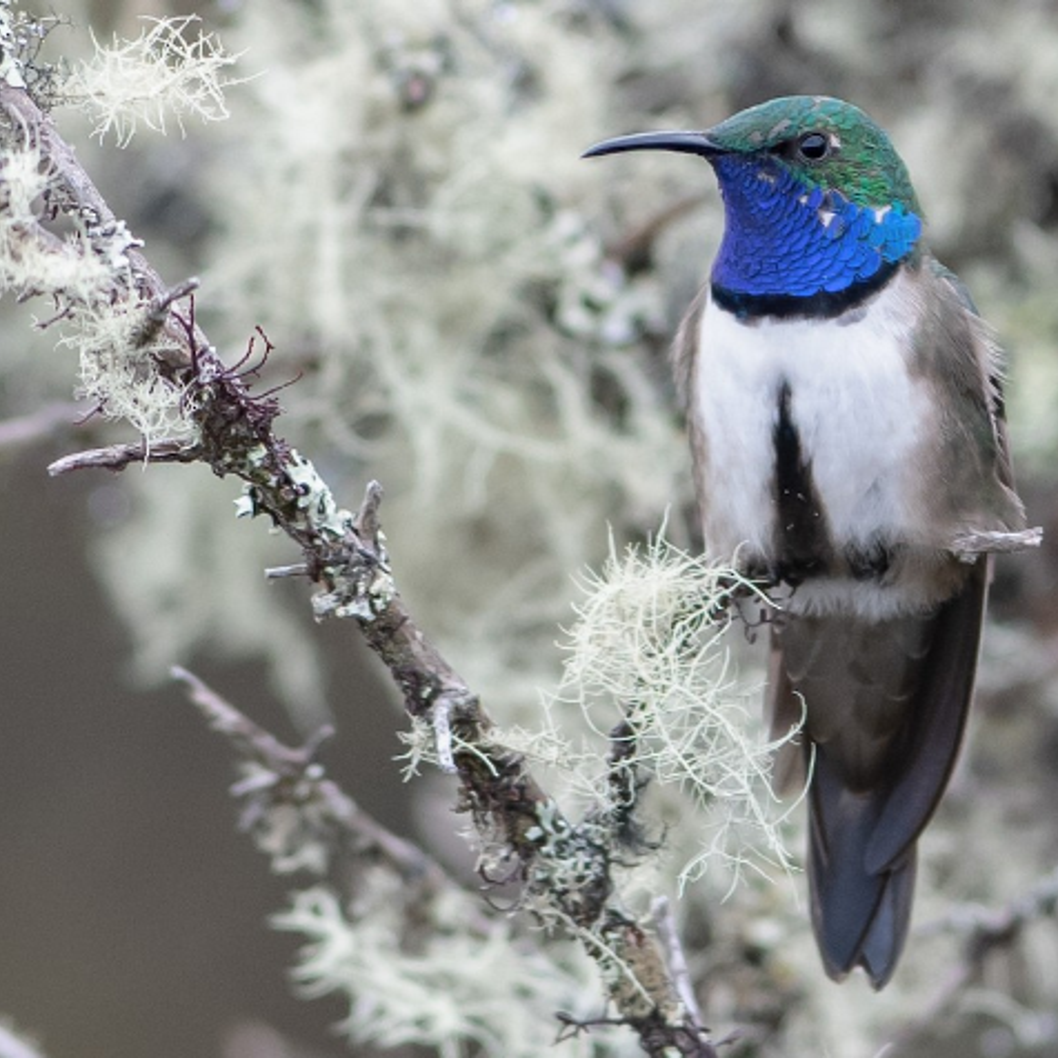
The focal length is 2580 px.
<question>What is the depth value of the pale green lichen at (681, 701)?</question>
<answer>Looks like 27.4 cm.</answer>
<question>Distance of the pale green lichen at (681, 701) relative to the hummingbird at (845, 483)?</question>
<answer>Estimated: 7.7 cm.</answer>
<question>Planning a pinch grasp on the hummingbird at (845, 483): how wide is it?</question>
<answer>4.2 cm or so.</answer>
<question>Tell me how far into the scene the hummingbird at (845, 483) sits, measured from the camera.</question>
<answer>Its depth is about 34.3 cm.</answer>
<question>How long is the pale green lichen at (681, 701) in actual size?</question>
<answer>It measures roughly 3.8 cm.</answer>
